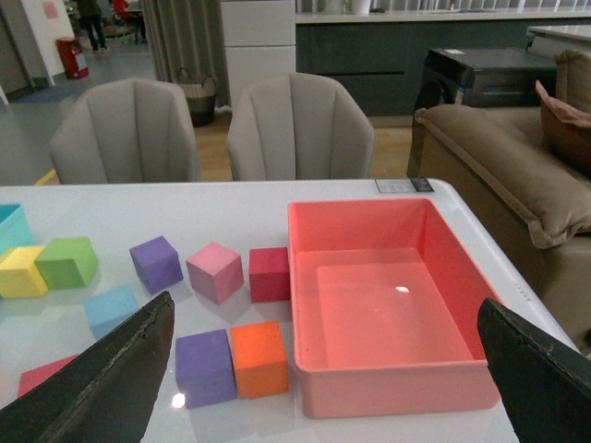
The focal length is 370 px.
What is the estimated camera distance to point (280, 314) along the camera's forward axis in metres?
0.559

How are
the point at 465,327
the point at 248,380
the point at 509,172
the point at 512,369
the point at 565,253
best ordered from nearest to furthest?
the point at 512,369 → the point at 248,380 → the point at 465,327 → the point at 565,253 → the point at 509,172

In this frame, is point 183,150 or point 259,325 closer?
point 259,325

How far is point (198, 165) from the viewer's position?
117.6cm

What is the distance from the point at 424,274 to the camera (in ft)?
2.046

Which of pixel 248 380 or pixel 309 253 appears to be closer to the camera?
pixel 248 380

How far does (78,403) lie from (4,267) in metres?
0.649

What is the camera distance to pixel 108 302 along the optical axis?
0.496 metres

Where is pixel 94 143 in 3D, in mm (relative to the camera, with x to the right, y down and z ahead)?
(-666, -274, 1209)

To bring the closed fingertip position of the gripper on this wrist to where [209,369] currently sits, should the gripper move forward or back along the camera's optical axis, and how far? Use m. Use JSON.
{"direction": "forward", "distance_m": 0.305}

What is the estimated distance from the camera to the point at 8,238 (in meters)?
0.621

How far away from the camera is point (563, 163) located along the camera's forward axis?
3.857ft

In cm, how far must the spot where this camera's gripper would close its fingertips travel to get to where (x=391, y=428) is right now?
38.5

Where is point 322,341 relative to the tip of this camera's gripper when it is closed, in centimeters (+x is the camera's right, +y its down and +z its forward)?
(2.9, 13.7, 40.8)

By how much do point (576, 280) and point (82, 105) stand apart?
1.545 metres

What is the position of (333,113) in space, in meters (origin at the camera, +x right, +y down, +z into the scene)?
(0.124, -0.369, 1.200)

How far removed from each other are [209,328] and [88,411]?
495 millimetres

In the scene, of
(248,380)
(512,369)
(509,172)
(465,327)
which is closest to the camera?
(512,369)

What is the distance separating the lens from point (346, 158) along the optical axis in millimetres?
1231

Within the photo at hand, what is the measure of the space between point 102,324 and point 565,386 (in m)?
0.507

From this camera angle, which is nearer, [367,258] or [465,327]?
[465,327]

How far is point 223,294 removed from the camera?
57.6 centimetres

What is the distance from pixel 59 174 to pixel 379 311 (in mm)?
1111

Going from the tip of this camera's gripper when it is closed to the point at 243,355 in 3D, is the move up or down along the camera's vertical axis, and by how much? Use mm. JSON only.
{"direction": "down", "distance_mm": 126}

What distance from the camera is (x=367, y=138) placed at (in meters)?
1.170

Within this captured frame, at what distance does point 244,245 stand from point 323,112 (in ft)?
2.174

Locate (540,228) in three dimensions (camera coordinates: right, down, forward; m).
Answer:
(0.638, 0.006, 0.950)
